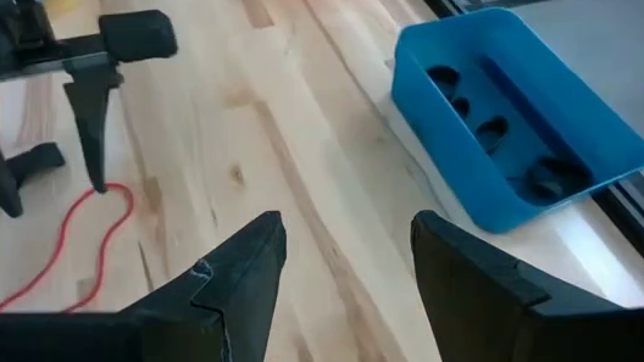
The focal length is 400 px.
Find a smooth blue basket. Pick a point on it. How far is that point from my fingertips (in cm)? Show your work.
Where the fingertips would meet: at (354, 229), depth ≈ 10.9 cm
Smooth blue basket: at (520, 85), depth ≈ 37.7 cm
Ahead = object depth − fingertip depth = 37.7 − 10.9 = 26.8 cm
Right of the fingertips ≈ 18.4 cm
Down from the fingertips ≈ -9.1 cm
Distance = √(ahead² + right² + down²) = √(26.8² + 18.4² + (-9.1)²) = 33.8 cm
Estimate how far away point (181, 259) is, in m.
0.28
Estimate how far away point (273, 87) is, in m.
0.38
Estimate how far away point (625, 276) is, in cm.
30.4
